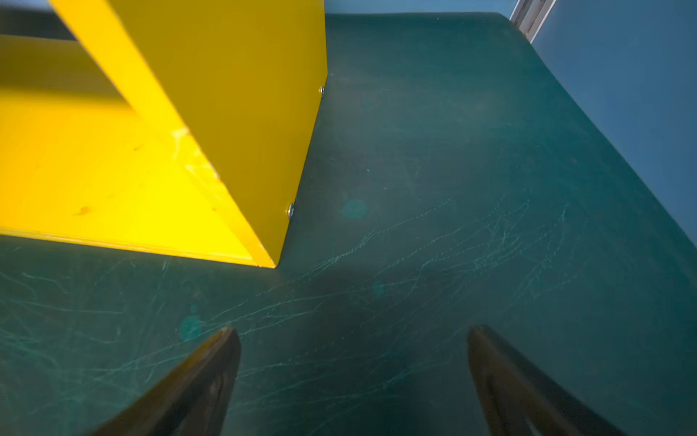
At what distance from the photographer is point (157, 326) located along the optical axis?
0.14m

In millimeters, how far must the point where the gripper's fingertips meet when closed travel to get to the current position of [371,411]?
54

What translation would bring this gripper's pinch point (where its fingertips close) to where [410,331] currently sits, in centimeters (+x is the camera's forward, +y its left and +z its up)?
(4.9, -3.1, -1.9)

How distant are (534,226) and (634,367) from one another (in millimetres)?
88

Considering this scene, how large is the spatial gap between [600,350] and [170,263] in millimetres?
267

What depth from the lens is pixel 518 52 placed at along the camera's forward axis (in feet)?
1.03

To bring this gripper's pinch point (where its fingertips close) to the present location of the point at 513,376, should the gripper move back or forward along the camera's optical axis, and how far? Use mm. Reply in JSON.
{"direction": "back", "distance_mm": 26}

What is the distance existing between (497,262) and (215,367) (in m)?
0.17

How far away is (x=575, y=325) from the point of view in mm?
151

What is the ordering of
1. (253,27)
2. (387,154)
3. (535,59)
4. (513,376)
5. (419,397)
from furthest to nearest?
(535,59) → (387,154) → (419,397) → (253,27) → (513,376)

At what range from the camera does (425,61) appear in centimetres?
29.2

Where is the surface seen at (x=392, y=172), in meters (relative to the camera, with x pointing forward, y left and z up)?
(0.201, -0.036, 0.025)

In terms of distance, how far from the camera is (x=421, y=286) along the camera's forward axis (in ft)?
0.52

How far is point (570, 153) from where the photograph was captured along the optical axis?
223 millimetres

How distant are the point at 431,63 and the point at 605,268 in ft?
0.81

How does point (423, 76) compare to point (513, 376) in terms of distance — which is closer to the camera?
point (513, 376)

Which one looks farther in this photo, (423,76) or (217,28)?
(423,76)

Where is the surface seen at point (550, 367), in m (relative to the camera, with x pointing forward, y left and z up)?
(0.138, -0.114, -0.086)

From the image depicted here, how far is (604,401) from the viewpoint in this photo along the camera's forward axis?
5.21 inches

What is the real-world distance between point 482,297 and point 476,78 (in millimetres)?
232

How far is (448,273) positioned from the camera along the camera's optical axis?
0.535 feet

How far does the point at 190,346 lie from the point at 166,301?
3.0cm

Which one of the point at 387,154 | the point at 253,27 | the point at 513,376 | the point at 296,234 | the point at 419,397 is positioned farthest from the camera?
the point at 387,154

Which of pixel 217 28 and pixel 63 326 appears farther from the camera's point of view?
pixel 63 326

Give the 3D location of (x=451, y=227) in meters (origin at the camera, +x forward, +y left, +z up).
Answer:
(0.180, -0.075, -0.016)

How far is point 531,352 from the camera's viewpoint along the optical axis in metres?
0.14

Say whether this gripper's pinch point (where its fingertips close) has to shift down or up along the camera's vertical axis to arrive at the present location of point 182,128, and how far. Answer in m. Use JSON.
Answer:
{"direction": "up", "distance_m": 0.071}
